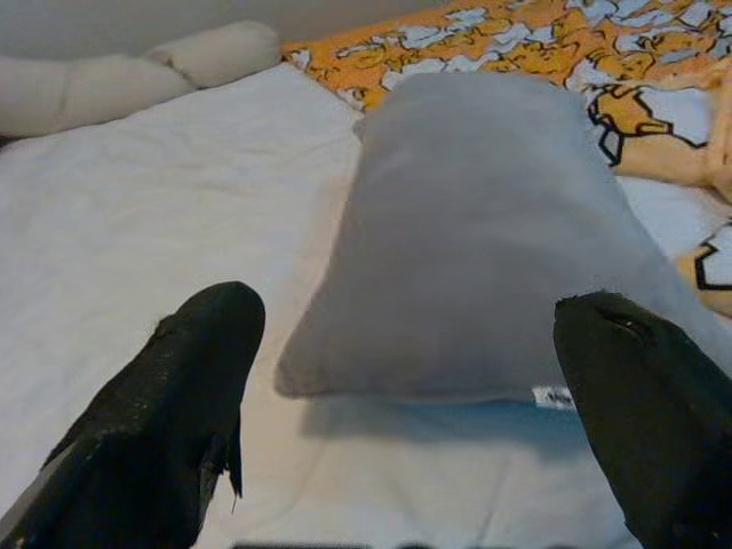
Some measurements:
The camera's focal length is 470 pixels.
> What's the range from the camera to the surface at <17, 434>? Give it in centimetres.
38.5 cm
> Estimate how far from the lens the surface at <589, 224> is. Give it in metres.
0.275 m
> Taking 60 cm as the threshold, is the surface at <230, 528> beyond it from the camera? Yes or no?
No
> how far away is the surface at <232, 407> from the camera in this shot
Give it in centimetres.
8.7 cm
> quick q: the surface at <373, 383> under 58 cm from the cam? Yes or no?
Yes
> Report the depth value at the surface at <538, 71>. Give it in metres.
0.821 m
